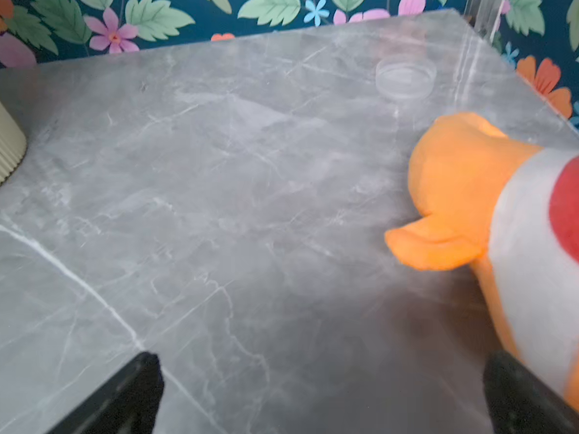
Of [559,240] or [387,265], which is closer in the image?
[559,240]

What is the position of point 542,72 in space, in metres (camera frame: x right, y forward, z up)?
(0.280, 0.331, 0.149)

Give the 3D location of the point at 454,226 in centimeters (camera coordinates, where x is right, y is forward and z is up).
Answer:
(7.9, 15.3, -0.4)

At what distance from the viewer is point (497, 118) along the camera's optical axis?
26.6 centimetres

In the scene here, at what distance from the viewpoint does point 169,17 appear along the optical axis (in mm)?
395

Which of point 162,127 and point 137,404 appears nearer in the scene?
point 137,404

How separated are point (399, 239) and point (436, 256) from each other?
1.9cm

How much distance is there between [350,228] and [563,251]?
12.4 cm

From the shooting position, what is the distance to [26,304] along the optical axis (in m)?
0.220

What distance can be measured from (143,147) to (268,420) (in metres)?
0.230

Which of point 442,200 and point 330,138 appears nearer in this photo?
point 442,200

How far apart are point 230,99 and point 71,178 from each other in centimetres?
15.1

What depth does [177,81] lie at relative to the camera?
0.356 meters

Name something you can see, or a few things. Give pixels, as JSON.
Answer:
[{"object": "clear lid", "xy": [406, 77]}]

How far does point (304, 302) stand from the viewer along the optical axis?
19.6 centimetres

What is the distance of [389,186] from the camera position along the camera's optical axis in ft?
0.776

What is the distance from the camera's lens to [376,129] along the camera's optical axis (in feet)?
0.899

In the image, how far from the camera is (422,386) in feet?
0.540
